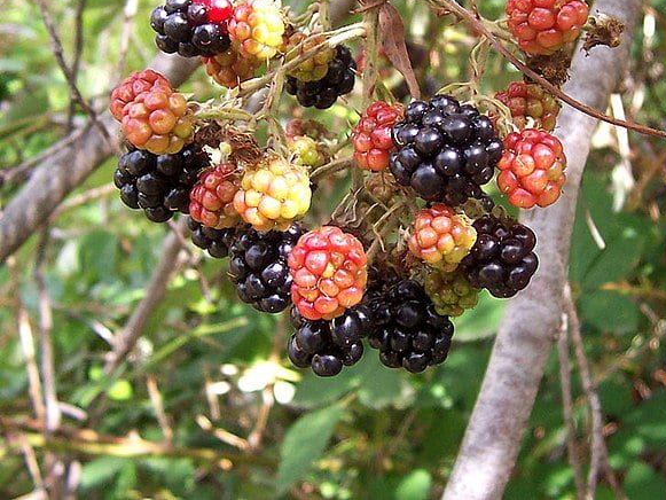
The reddish berry cluster at (327, 273) sits 21cm from the camera.
The span of the ripe black blackberry at (444, 150) from edge to edge is 2cm.
In this image, the depth of the ripe black blackberry at (444, 150) is roughly 20cm.
